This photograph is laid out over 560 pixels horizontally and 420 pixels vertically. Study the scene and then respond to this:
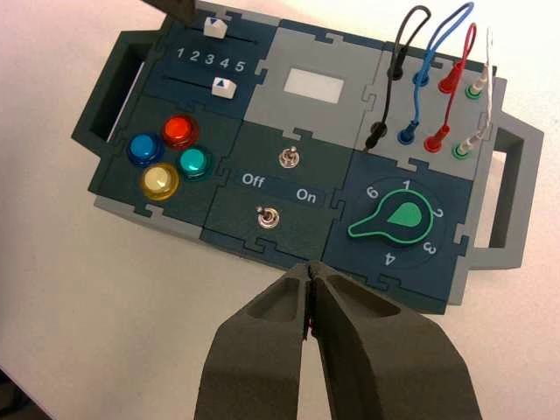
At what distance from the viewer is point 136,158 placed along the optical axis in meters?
0.320

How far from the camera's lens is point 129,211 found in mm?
315

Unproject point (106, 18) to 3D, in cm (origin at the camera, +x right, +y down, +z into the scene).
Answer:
(-22.1, -24.4, 47.4)

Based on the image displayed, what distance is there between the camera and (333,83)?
328mm

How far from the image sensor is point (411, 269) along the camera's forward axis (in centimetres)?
28.4

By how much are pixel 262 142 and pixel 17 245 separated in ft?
1.002

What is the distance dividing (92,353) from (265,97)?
1.002 ft

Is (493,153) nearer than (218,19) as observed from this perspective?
No

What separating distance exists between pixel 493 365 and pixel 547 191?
7.24 inches

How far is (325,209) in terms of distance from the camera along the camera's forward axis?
30.1cm

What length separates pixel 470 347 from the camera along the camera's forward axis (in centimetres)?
34.5

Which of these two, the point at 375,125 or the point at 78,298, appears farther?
the point at 78,298

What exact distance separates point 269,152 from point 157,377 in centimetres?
24.5

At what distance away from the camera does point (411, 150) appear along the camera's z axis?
0.307m

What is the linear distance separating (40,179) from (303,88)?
0.319m

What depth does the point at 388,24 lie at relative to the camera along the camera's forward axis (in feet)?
1.434

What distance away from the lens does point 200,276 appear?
1.262ft

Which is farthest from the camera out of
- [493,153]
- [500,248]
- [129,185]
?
[493,153]

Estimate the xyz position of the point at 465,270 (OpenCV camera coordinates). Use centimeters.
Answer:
(14.1, 4.6, 28.0)

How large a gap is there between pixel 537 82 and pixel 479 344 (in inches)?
11.43

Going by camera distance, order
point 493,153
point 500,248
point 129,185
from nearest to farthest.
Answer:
point 500,248, point 129,185, point 493,153

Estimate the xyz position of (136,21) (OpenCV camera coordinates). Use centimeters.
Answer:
(-18.0, -23.8, 46.9)
